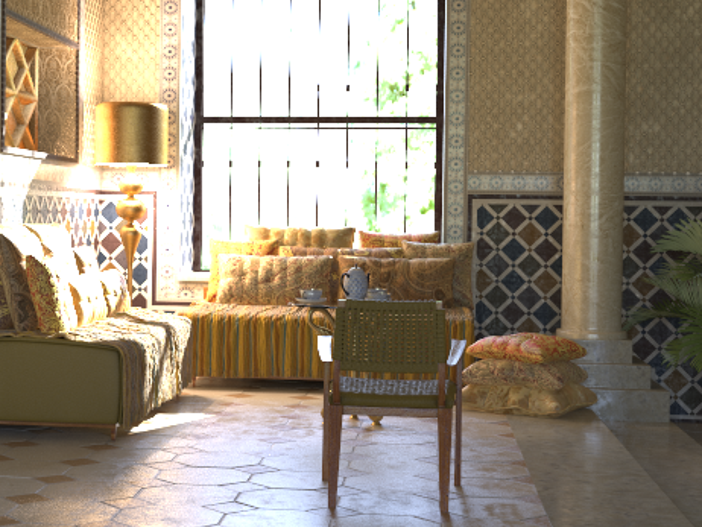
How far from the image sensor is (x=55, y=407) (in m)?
9.77

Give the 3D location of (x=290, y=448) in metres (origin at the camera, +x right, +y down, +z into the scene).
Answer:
(-0.44, 1.34, 9.77)

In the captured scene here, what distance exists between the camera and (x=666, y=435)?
1210 centimetres

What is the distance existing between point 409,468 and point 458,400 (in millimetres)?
823

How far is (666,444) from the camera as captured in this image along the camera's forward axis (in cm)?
1160

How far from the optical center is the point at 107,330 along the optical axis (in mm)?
10553

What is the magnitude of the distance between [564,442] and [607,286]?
3170mm

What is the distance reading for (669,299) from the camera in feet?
46.3

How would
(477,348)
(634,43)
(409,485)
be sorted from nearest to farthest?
(409,485)
(477,348)
(634,43)

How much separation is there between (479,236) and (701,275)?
2591mm

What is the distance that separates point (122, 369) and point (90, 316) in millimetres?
1172

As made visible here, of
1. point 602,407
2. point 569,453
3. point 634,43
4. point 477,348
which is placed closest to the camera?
point 569,453

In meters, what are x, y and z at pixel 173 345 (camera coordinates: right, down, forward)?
(-1.51, 0.70, 11.41)

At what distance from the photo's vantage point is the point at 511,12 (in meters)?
14.1

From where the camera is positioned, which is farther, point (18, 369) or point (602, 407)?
point (602, 407)

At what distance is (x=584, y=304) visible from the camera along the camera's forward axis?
13.2m

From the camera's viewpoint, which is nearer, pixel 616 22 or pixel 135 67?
pixel 616 22

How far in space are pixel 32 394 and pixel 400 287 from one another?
15.3 feet

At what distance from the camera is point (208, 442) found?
9919 millimetres

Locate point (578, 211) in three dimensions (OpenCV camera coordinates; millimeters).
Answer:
(2182, -503, 13257)

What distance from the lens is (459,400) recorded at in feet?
28.1

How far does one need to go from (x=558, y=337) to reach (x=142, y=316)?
146 inches

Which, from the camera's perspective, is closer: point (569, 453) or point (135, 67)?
point (569, 453)
